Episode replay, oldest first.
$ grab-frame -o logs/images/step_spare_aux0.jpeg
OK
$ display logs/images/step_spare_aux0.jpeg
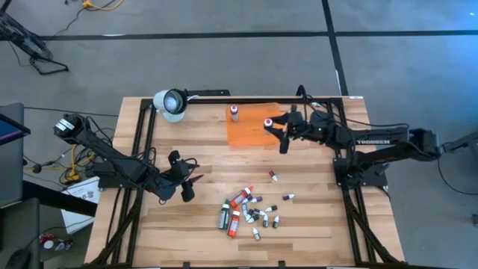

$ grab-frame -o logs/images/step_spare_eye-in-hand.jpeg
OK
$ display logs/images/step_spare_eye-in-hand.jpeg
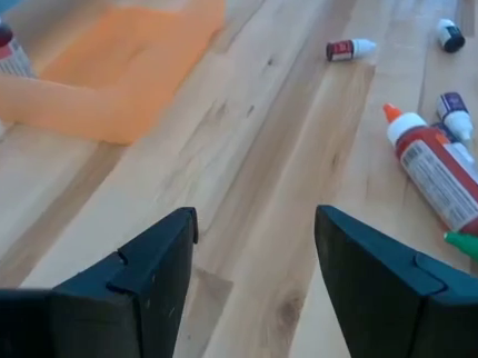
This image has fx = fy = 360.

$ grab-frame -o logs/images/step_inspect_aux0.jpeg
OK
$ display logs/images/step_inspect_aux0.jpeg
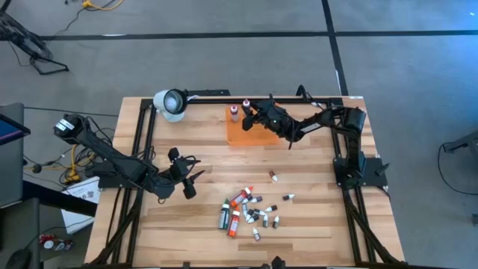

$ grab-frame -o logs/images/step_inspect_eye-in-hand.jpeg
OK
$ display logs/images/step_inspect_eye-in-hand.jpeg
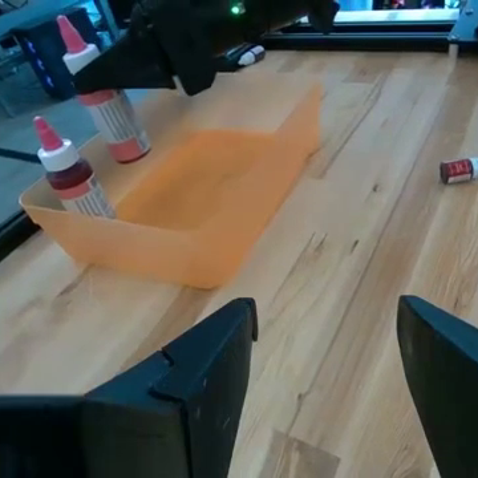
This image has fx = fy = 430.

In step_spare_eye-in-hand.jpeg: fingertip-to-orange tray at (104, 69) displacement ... Left 142 mm, up 16 mm, forward 309 mm
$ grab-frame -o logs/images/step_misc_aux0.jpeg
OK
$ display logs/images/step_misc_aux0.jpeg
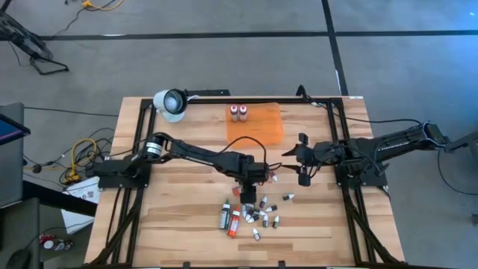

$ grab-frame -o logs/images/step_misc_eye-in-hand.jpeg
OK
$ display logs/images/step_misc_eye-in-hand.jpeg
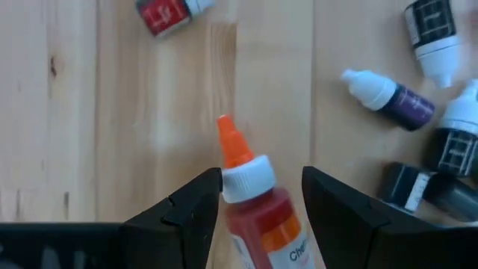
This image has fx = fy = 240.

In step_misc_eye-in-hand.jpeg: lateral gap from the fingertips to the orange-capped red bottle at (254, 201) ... Left 4 mm
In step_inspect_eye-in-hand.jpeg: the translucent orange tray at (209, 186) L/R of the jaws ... Left
